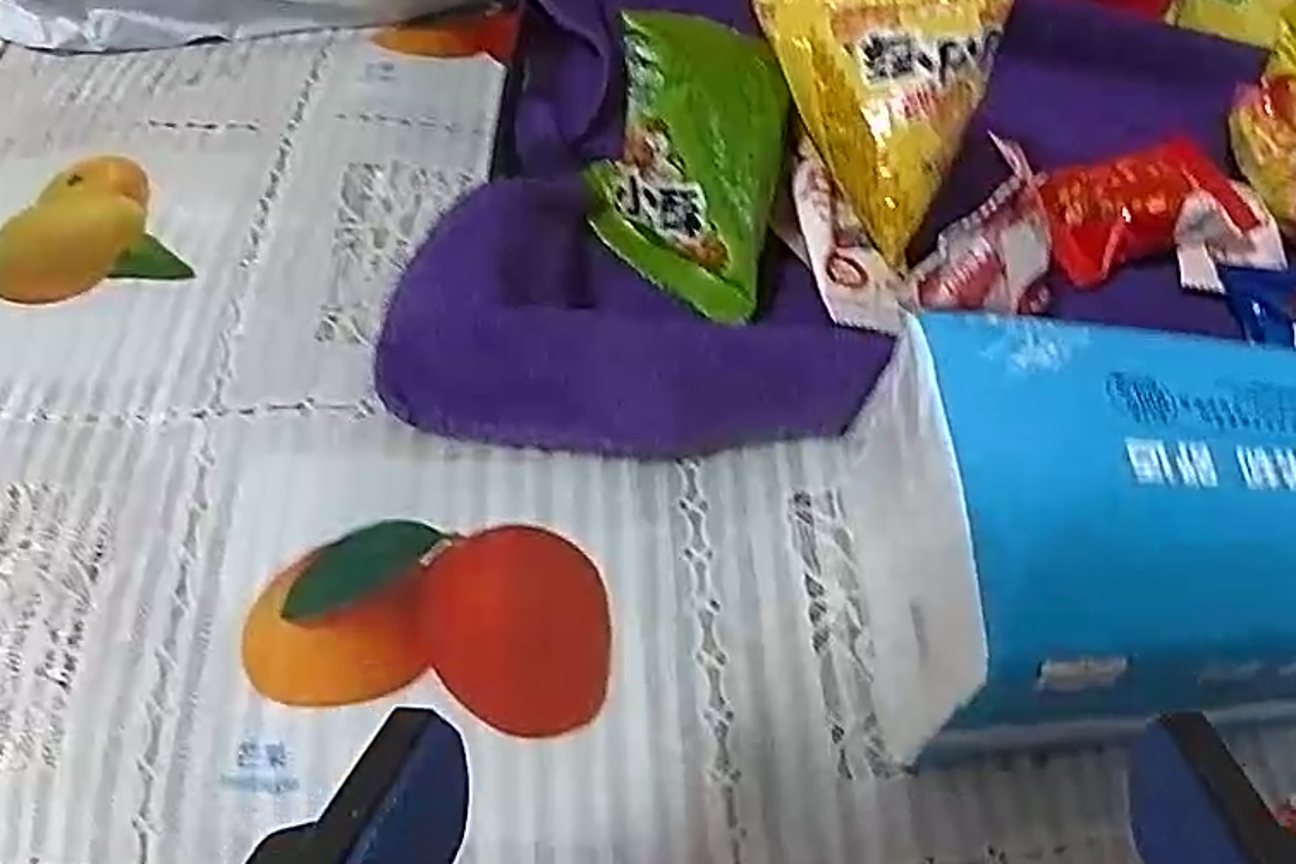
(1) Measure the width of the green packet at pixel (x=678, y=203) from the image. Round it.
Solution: About 4 centimeters.
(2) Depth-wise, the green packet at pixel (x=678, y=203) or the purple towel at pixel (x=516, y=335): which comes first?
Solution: The purple towel.
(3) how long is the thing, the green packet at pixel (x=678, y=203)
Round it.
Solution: About 8 centimeters.
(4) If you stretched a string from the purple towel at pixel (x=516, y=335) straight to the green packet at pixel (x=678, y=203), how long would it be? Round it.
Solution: About 7 centimeters.
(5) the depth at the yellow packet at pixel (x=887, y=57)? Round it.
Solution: About 26 centimeters.
